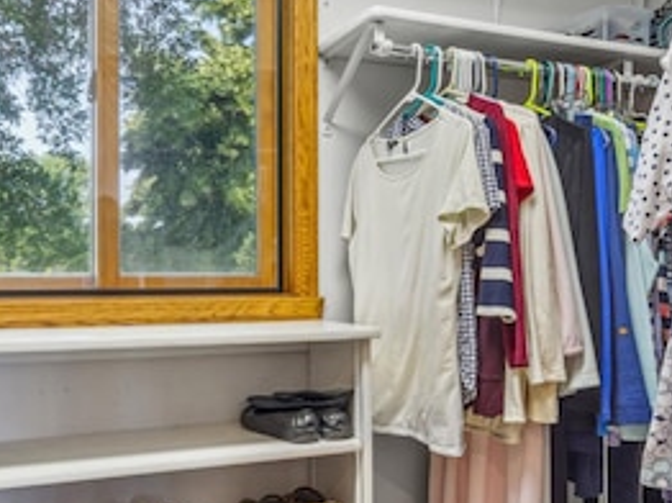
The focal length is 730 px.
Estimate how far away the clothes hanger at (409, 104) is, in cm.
172.2
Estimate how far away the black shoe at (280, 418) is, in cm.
158.3
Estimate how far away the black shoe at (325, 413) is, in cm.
159.9
